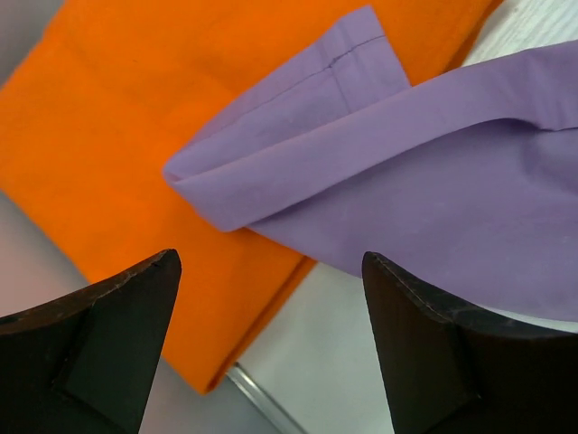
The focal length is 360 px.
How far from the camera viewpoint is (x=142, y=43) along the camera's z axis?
246 mm

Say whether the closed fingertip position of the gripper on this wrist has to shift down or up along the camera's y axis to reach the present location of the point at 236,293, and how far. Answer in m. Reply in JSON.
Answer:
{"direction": "down", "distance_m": 0.032}

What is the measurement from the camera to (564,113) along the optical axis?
175 mm

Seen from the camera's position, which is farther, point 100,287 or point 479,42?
point 479,42

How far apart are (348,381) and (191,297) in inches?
4.88

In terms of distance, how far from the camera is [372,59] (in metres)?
0.17

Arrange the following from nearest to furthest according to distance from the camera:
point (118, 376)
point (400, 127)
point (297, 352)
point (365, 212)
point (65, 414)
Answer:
point (65, 414), point (118, 376), point (400, 127), point (365, 212), point (297, 352)

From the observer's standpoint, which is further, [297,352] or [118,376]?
[297,352]

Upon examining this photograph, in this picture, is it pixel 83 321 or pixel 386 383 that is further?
pixel 386 383

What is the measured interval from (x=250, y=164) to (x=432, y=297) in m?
0.12

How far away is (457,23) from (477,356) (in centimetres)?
17.4

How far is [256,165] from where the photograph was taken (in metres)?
0.18

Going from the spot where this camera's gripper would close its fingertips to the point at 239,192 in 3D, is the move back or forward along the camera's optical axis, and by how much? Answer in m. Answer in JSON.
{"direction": "forward", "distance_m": 0.035}

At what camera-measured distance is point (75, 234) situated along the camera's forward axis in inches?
11.09

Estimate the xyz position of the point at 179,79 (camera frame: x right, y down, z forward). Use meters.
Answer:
(-0.069, -0.094, 0.236)

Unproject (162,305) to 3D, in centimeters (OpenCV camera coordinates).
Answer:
(-4.5, 3.2, 13.2)

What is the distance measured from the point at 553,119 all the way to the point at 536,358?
17.9cm

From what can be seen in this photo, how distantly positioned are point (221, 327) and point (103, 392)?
0.16 m

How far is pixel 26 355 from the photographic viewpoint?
0.06 m

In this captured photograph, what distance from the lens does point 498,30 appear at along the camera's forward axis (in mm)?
183

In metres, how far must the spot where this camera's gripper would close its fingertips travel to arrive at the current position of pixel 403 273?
0.06

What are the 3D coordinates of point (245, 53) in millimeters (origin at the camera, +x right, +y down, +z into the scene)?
(-23, -102, 215)

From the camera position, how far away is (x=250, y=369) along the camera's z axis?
10.76 inches

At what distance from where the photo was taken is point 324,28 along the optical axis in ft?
0.63

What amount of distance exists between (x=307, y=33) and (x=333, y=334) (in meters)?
0.19

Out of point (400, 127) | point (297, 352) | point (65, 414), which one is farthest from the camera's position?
point (297, 352)

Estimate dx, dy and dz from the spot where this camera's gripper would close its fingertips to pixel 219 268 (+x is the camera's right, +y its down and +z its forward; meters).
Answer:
(-0.037, 0.016, 0.094)
